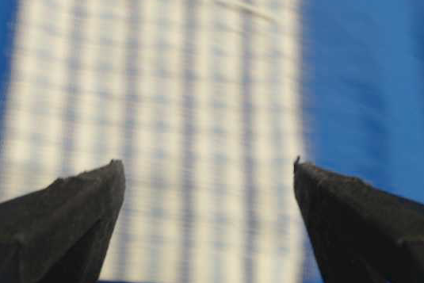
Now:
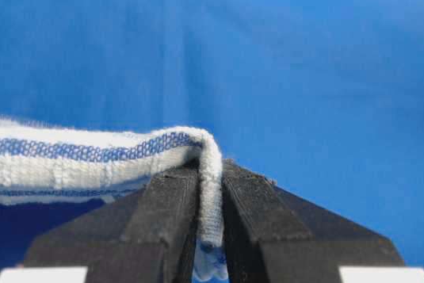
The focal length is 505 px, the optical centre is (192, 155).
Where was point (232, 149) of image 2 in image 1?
out of view
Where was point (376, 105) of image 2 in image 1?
out of view
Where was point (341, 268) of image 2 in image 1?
out of view
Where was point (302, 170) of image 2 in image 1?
out of view
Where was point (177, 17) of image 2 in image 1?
out of view
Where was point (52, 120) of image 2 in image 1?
out of view
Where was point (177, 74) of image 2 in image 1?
out of view
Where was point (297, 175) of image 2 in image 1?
out of view
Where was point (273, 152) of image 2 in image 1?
out of view
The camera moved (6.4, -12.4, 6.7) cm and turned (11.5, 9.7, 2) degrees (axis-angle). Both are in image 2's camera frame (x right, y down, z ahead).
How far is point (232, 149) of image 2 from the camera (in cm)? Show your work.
Same point in image 1: out of view, so can't triangulate
Estimated depth ≈ 26.1 cm
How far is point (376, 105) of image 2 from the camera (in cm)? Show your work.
Same point in image 1: out of view, so can't triangulate
Estimated depth ≈ 28.9 cm
